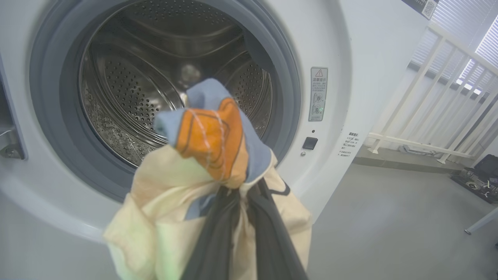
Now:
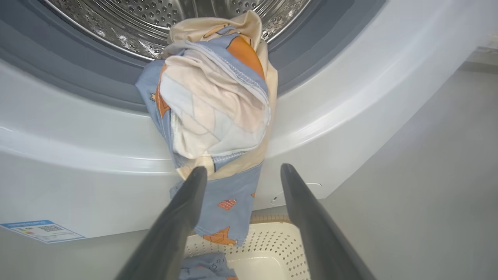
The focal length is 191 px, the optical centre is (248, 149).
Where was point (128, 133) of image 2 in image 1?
[113, 213]
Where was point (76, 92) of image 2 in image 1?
[92, 187]
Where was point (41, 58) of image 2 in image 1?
[82, 170]
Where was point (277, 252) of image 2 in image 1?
out of view
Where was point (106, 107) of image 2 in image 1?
[106, 196]
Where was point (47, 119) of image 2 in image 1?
[64, 200]
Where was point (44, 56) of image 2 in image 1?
[84, 169]
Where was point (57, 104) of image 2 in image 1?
[76, 193]
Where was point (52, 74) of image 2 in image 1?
[83, 177]
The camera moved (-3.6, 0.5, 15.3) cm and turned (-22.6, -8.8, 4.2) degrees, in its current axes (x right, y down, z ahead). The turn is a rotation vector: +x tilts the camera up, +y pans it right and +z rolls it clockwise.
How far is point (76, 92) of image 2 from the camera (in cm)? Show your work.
Match in image 1: (92, 187)
Lens distortion: too large to triangulate
Estimated depth ≈ 16.3 cm
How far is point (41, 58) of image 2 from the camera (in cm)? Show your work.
Match in image 1: (82, 170)
Lens distortion: too large to triangulate
Estimated depth ≈ 13.5 cm
